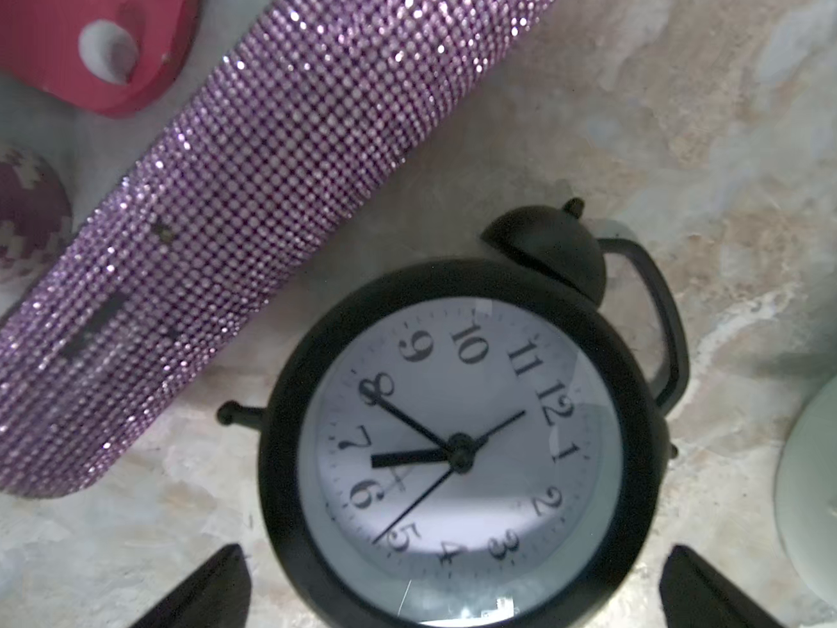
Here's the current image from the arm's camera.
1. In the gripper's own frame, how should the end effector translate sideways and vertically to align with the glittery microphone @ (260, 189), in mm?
Move the gripper 42 mm left and 69 mm up.
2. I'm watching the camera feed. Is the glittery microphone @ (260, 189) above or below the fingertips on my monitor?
In the picture, the glittery microphone @ (260, 189) is above the fingertips.
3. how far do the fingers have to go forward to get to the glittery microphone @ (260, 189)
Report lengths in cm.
Looks like 3 cm.
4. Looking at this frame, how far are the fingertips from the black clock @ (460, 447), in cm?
That's about 2 cm.
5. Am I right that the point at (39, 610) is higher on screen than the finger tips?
No.
